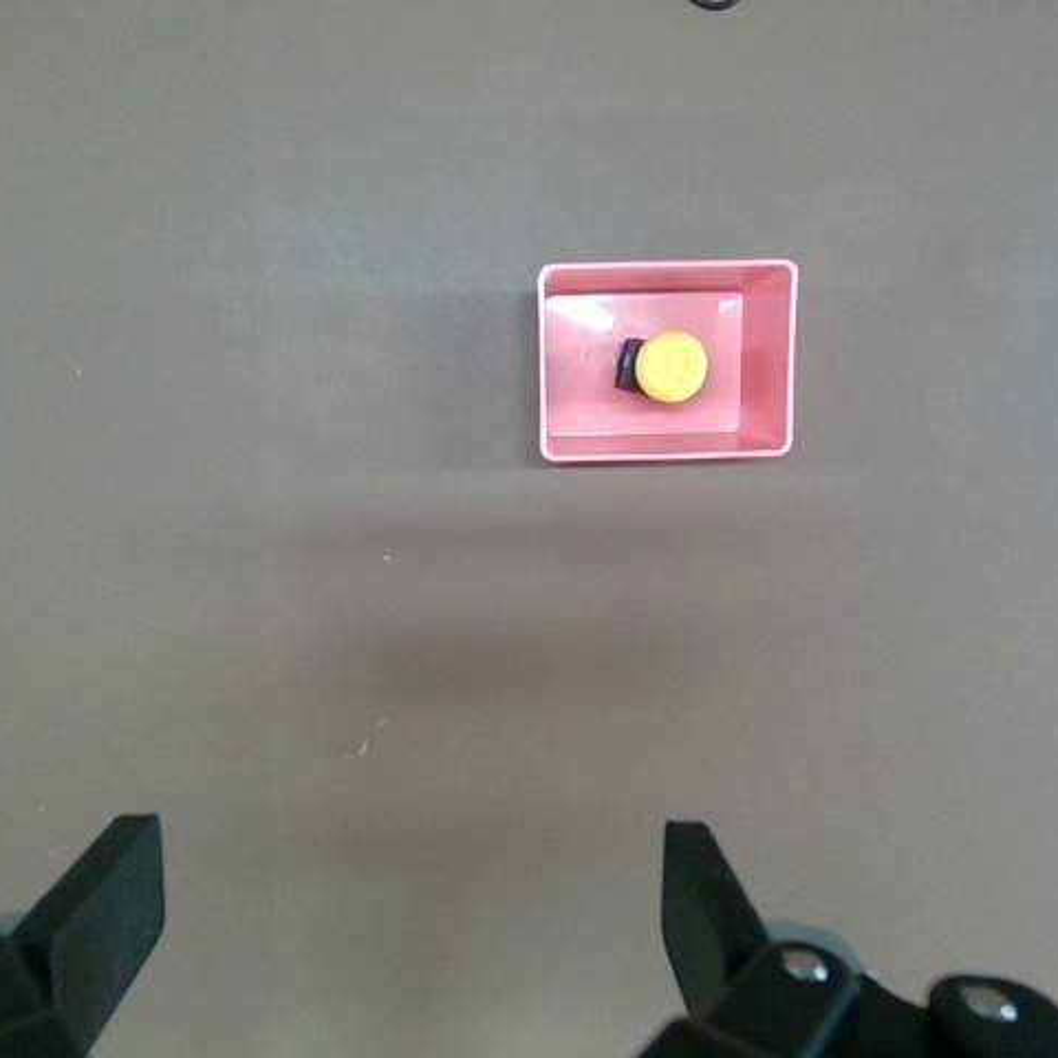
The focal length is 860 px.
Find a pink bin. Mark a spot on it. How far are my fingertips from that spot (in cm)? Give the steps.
Where the fingertips would meet: pixel (421, 843), depth ≈ 16.4 cm
Pink bin: pixel (728, 303), depth ≈ 54.2 cm
Ahead = object depth - fingertip depth = 54.2 - 16.4 = 37.8 cm
Right of the fingertips ≈ 17.1 cm
Down from the fingertips ≈ -20.6 cm
Straight-line distance = √(ahead² + right² + down²) = √(37.8² + 17.1² + (-20.6)²) = 46.3 cm
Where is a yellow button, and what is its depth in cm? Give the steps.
Location: (671, 369)
Edges: (635, 366), (706, 366)
Apparent span = 706 - 635 = 71 px
Actual span ≈ 4.0 cm
Depth = focal length × actual span / apparent span = 860 × 4.0 / 71 = 48.5 cm
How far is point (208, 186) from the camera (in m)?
0.527
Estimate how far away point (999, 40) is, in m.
0.520
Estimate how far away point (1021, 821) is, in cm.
60.8
